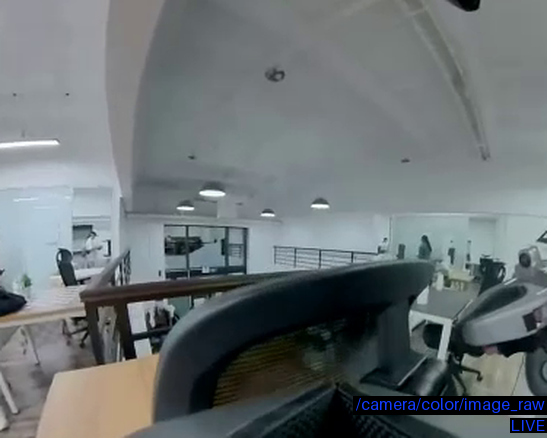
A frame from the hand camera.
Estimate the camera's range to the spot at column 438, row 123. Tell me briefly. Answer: Looks like 3.29m.
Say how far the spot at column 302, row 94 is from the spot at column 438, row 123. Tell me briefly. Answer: Straight line: 2.43m.
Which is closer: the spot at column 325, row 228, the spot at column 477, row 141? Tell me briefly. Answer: The spot at column 477, row 141, I think.
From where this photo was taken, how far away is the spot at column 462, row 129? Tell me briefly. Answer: Around 3.17m.
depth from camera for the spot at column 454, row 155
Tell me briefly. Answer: The spot at column 454, row 155 sits about 4.20m away.
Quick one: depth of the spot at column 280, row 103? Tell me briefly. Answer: I'd say 3.71m.
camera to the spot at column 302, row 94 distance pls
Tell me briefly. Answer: Its depth is about 3.42m.
